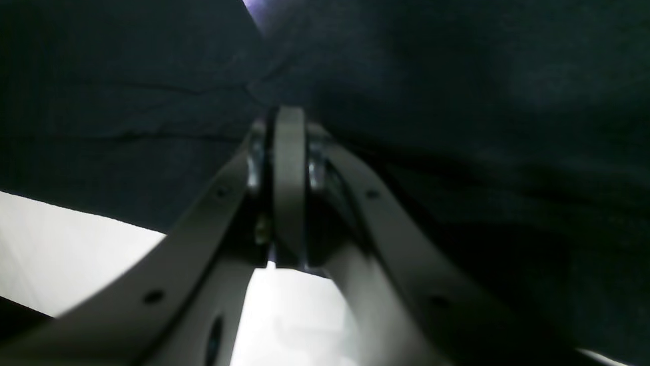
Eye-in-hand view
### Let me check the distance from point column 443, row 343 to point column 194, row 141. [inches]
~7.4 in

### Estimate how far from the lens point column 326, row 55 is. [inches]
~5.5 in

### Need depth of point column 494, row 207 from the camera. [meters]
~0.131 m

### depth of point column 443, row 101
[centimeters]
~13.2 cm

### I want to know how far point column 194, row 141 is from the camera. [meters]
~0.208 m

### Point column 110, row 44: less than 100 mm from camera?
no

